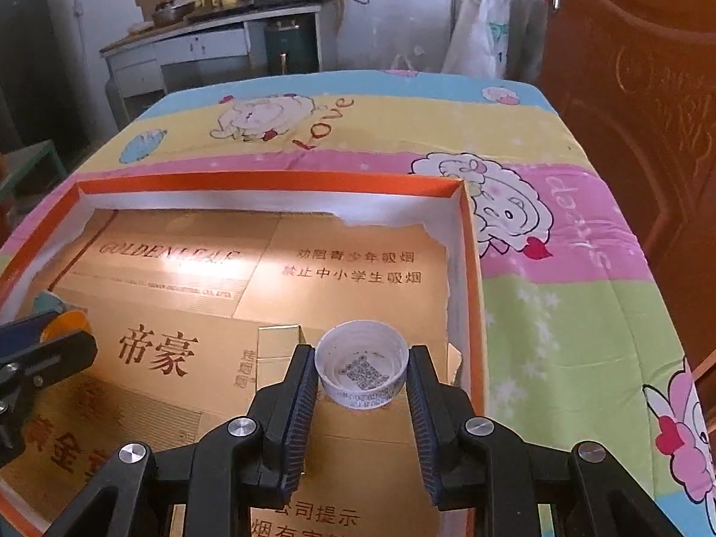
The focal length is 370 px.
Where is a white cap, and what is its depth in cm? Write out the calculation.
Pixel: (363, 357)
Endpoints: (361, 320), (361, 409)
Size in pixels = 409 − 320 = 89 px
Real size ≈ 3.0 cm
Depth = focal length × real size / size in pixels = 370 × 3.0 / 89 = 12.5 cm
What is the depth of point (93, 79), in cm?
192.5
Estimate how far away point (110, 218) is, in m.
0.245
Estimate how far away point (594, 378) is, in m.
0.148
